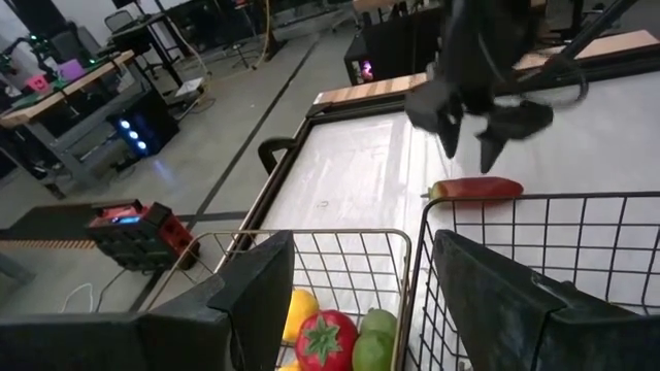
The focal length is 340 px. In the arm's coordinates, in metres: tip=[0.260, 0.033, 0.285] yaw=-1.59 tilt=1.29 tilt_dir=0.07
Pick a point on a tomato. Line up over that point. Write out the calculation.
Tomato: pixel (328, 330)
Spot straight below the gripper: below the image
Error right in the image: about -0.082 m
Error up in the image: about 0.109 m
Image right, in the arm's axes = (cos(yaw), sin(yaw)) = (cos(-1.59), sin(-1.59)) = (-0.019, -1.000)
Image up, in the arm's axes = (-sin(yaw), cos(yaw)) = (1.000, -0.019)
Move = error right * image right + error up * image up = -0.082 * (-0.019, -1.000) + 0.109 * (1.000, -0.019) = (0.111, 0.080) m
New position = tip + move = (0.260, 0.033) + (0.111, 0.080) = (0.371, 0.113) m
Distance to move = sqrt(0.111^2 + 0.080^2) = 0.137 m
Lined up before the move (within 0.02 m)? 0.137 >= 0.02, so no
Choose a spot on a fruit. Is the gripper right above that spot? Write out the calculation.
Fruit: pixel (303, 305)
Spot straight below the gripper: below the image
Error right in the image: about -0.121 m
Error up in the image: about 0.159 m
Image right, in the arm's axes = (cos(yaw), sin(yaw)) = (cos(-1.59), sin(-1.59)) = (-0.019, -1.000)
Image up, in the arm's axes = (-sin(yaw), cos(yaw)) = (1.000, -0.019)
Move = error right * image right + error up * image up = -0.121 * (-0.019, -1.000) + 0.159 * (1.000, -0.019) = (0.161, 0.118) m
New position = tip + move = (0.260, 0.033) + (0.161, 0.118) = (0.421, 0.151) m
Distance to move = sqrt(0.161^2 + 0.118^2) = 0.200 m
Lined up (within 0.02 m)? 0.200 >= 0.02, so no
